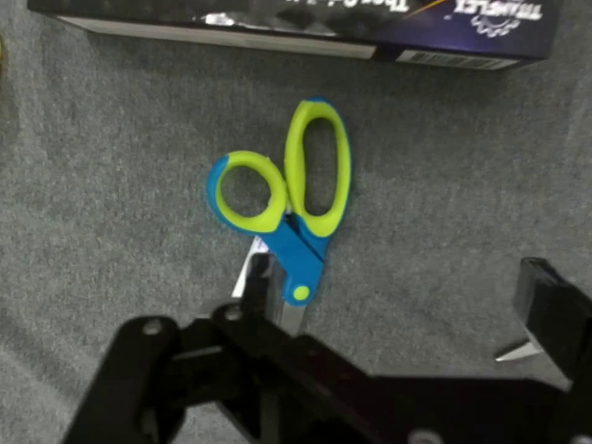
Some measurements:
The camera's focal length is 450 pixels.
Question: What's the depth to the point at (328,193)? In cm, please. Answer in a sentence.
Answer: Seen from the camera, the point at (328,193) lies at a depth of 27.6 cm.

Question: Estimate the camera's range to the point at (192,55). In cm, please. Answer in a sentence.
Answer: The distance between the lens and the point at (192,55) is 26.6 cm.

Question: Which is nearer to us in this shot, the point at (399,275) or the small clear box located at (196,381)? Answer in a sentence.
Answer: This image doesn't seem to have a small clear box in it.

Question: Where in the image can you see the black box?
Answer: (291,24)

